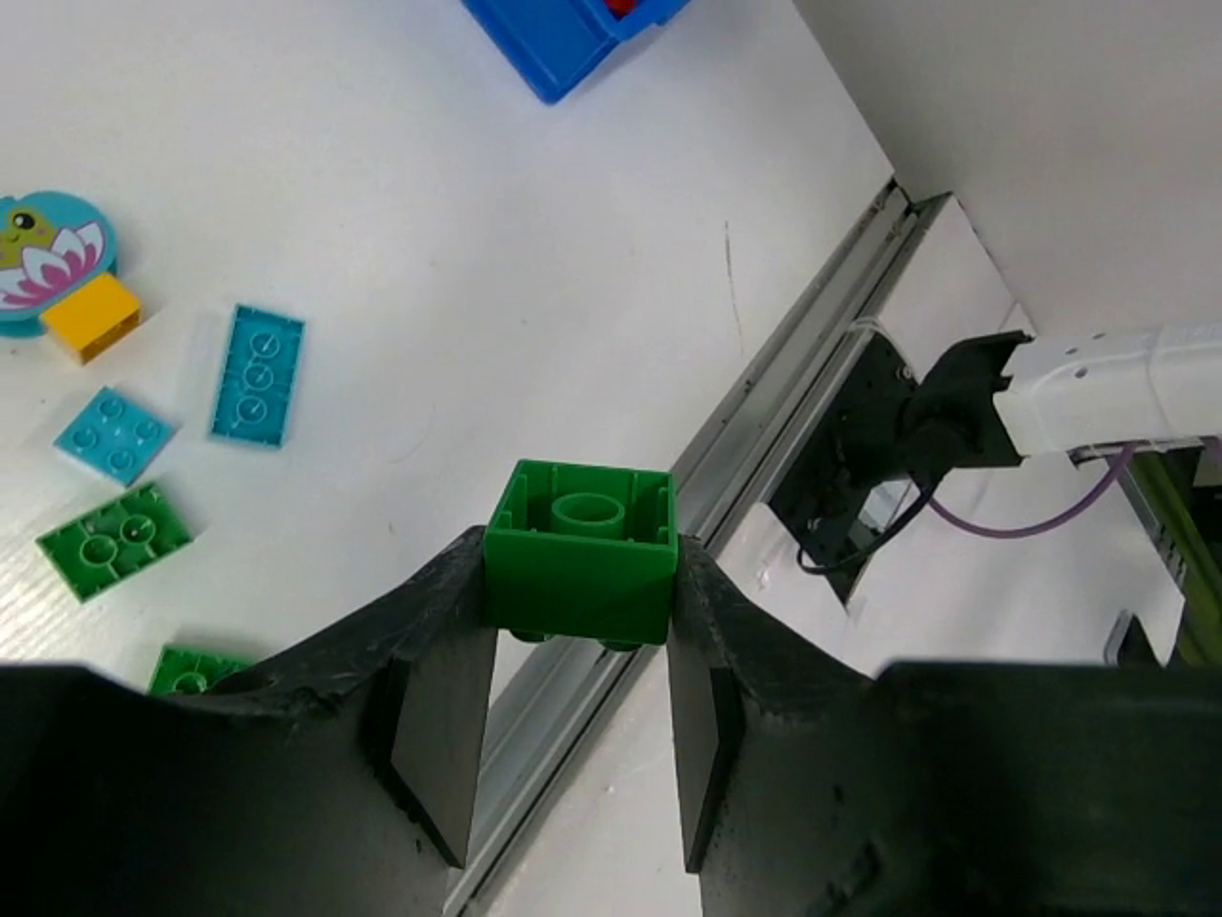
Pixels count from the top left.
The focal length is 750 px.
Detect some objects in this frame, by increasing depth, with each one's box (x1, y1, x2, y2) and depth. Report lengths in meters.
round blue flower toy: [0, 191, 116, 336], 0.302 m
yellow toy brick: [42, 273, 139, 363], 0.308 m
blue toy brick: [55, 388, 174, 487], 0.318 m
blue toy brick: [212, 306, 304, 447], 0.357 m

